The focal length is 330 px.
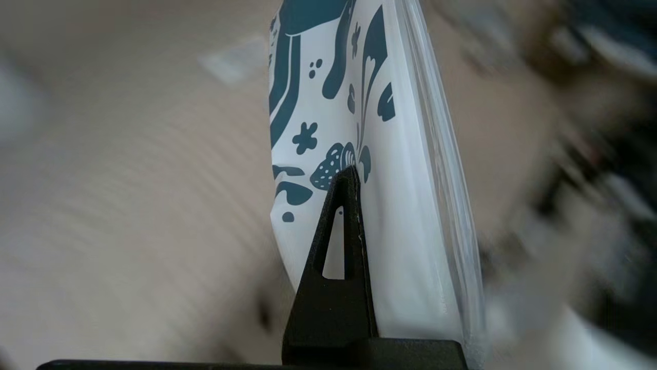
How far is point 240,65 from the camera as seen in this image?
372mm

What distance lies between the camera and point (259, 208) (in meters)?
0.290

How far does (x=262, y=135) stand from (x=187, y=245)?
12.4 cm

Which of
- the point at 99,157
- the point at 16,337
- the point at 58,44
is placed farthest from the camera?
the point at 58,44

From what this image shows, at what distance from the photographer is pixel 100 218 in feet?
0.909

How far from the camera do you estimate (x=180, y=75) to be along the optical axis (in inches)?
14.38

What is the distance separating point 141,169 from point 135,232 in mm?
62

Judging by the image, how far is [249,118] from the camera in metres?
0.336

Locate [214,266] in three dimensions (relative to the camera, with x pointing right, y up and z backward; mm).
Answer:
(-92, -60, -267)

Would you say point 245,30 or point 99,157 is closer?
point 99,157

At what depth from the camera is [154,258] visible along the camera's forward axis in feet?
0.865

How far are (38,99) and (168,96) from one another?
4.98 inches

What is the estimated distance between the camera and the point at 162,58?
377mm

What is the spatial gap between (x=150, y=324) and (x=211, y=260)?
0.061 m

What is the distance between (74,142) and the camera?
0.314 meters

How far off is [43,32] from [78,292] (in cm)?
32.1

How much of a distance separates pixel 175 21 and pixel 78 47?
0.365 feet

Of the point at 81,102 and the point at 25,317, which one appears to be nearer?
the point at 25,317

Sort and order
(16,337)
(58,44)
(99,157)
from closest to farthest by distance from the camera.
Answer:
(16,337), (99,157), (58,44)

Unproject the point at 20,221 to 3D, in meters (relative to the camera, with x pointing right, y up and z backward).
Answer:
(-0.253, -0.024, -0.272)

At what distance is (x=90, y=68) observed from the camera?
0.363 metres

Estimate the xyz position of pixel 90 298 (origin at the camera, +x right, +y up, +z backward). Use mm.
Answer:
(-177, -79, -246)

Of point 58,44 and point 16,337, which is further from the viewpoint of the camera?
point 58,44
